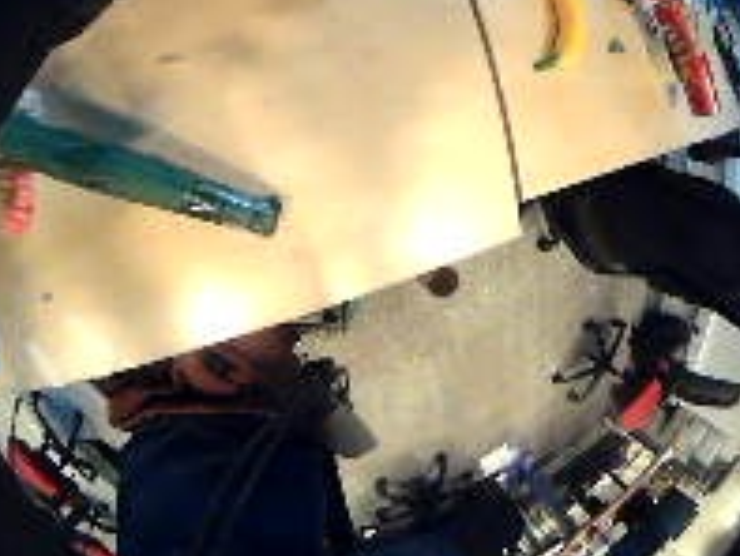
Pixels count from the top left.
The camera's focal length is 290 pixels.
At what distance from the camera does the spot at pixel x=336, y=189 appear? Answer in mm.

Approximately 231 mm.

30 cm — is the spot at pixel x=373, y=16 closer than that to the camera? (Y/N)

Y.

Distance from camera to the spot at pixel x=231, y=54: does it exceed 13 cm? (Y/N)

Y.

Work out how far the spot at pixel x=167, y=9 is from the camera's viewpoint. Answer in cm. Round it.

Approximately 14 cm.

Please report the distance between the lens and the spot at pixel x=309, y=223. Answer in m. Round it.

Approximately 0.24 m.

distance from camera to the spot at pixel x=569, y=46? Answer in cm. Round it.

Approximately 20 cm.

